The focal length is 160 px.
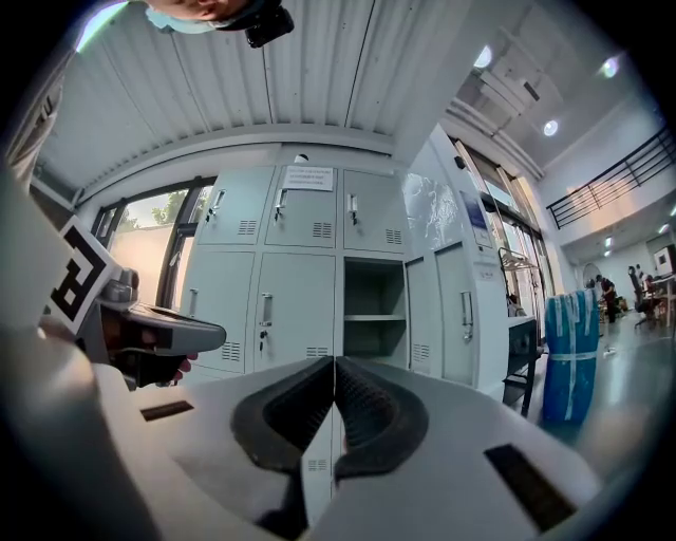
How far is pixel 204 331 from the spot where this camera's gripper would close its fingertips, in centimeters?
14.3

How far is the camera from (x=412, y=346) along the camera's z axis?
1.735ft

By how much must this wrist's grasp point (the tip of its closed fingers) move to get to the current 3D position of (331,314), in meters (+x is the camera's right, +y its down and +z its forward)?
(-0.014, 0.080, 0.405)

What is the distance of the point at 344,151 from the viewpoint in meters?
1.350

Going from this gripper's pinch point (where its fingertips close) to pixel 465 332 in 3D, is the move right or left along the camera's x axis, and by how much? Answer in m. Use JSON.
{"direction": "right", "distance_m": 0.356}

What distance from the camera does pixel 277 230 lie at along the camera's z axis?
1.813 feet

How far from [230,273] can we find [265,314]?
0.629ft

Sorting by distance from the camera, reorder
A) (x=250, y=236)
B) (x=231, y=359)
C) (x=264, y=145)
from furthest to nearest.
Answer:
(x=264, y=145), (x=250, y=236), (x=231, y=359)

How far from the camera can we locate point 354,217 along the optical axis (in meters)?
0.607

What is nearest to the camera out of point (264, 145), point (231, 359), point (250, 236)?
point (231, 359)

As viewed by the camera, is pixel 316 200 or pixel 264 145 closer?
pixel 316 200

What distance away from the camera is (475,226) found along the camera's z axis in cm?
130.7

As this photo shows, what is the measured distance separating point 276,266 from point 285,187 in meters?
0.345

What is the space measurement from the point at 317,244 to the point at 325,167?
0.398m

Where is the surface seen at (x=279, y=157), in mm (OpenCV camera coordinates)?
(-532, -1059, 1228)

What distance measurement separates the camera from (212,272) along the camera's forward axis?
0.482m

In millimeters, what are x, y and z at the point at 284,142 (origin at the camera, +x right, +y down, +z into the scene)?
(-519, -1290, 1264)

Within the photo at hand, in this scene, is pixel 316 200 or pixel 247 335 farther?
pixel 316 200

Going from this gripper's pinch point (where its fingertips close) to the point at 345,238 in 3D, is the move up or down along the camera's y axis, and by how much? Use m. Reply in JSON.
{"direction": "up", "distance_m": 0.184}

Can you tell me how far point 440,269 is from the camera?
0.454 metres

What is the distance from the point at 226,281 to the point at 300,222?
338 millimetres

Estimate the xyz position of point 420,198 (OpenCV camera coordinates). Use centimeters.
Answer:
(47.1, -42.7, 79.4)

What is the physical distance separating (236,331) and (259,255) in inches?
10.53

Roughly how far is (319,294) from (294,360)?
23.0 cm

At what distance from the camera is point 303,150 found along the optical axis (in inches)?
50.53

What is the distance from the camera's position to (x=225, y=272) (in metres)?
0.490

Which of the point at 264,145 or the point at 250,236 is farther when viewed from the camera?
the point at 264,145
